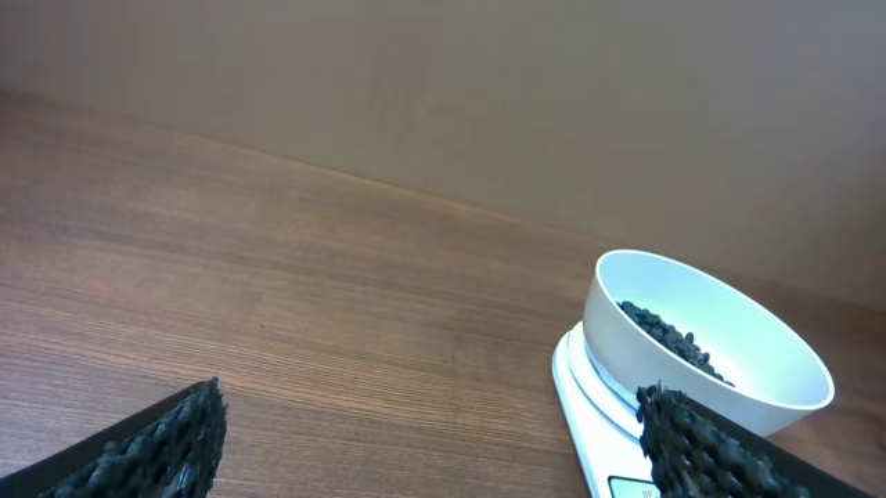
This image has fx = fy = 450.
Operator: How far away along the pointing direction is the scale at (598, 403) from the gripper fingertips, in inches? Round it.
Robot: 7 in forward.
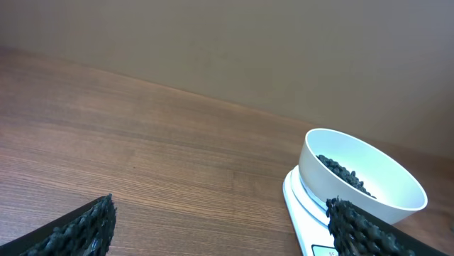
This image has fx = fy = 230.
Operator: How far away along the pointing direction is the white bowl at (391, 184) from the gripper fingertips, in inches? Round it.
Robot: 8 in forward.
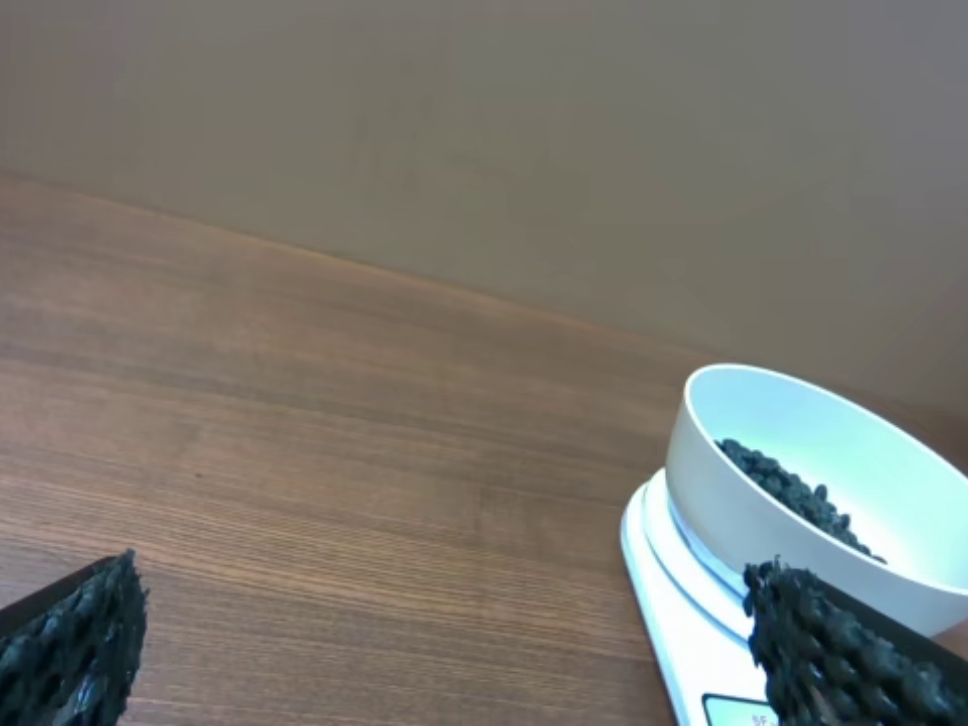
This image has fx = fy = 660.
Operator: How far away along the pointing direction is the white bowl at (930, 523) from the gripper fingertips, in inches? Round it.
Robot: 8 in forward.
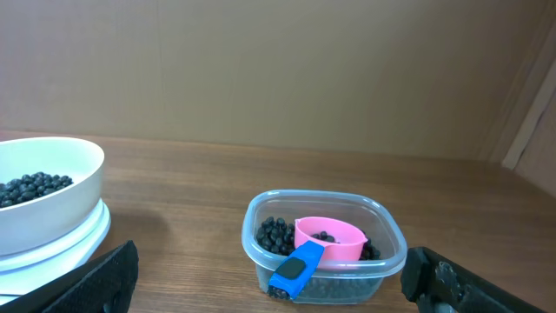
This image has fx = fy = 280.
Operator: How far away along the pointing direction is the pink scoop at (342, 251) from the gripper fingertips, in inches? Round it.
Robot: 5 in forward.
